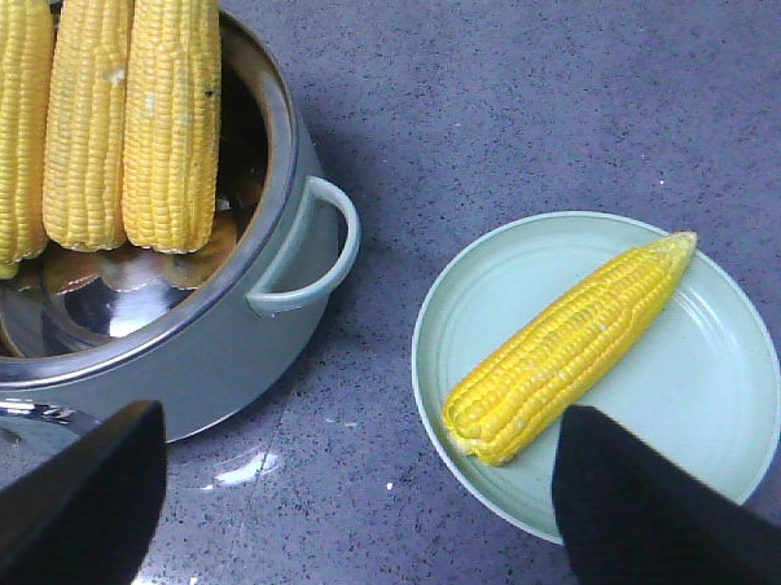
Operator: Give me the position of the corn, taking the gripper's closed fingertip point as the reference, in cm along the camera axes (x right, y up, z backward).
Robot: (10.0, -0.5, -22.0)
